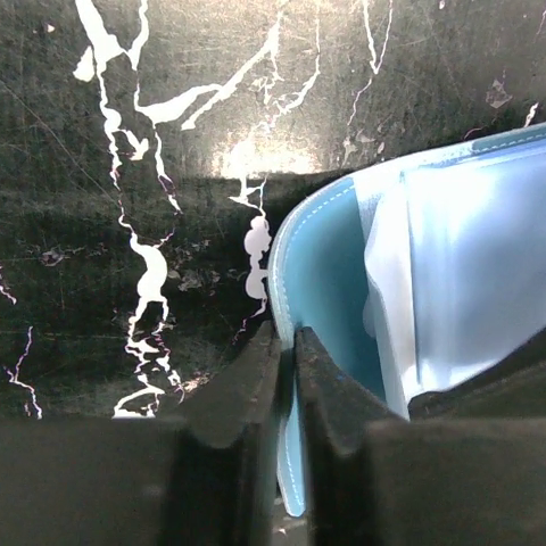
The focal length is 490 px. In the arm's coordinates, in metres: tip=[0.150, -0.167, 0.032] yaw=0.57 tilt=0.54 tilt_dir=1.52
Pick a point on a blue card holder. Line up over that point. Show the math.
Blue card holder: pixel (513, 207)
Going straight down, the gripper lands at: (267, 305)
Error right in the image ≈ 0.093 m
Error up in the image ≈ 0.026 m
Image right, in the arm's axes = (cos(yaw), sin(yaw)) = (cos(0.57), sin(0.57)) = (0.842, 0.540)
Image up, in the arm's axes = (-sin(yaw), cos(yaw)) = (-0.540, 0.842)
Move = error right × image right + error up × image up = 0.093 × (0.842, 0.540) + 0.026 × (-0.540, 0.842) = (0.064, 0.072) m
Target = tip + move = (0.150, -0.167) + (0.064, 0.072) = (0.214, -0.095) m
Length of the move = √(0.064² + 0.072²) = 0.096 m
Lined up before the move (within 0.02 m)? 0.096 ≥ 0.02, so no
